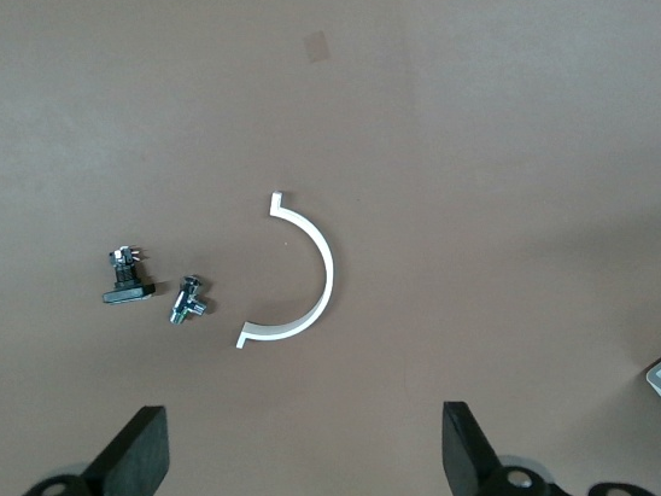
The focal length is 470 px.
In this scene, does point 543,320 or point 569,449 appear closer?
point 543,320

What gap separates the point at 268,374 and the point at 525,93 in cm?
45.2

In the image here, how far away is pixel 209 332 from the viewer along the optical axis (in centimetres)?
58.6

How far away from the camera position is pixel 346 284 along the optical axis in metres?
0.566

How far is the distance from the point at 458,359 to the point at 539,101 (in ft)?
1.043

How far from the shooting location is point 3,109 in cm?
53.3

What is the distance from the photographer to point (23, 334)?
0.594 m

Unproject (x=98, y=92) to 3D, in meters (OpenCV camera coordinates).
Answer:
(-0.263, -0.176, 0.525)

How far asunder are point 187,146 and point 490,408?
49.3 cm

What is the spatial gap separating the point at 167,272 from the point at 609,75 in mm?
555

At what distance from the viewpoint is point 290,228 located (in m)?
0.553

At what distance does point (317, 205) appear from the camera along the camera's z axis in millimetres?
546

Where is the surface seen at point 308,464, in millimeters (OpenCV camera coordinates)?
(-29, 286, 623)

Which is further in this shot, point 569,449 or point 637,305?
point 569,449

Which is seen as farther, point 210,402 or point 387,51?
point 210,402

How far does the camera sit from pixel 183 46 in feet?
1.675

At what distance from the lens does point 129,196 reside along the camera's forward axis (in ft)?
1.806

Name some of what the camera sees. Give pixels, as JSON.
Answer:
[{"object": "white half-ring", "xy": [329, 273]}]
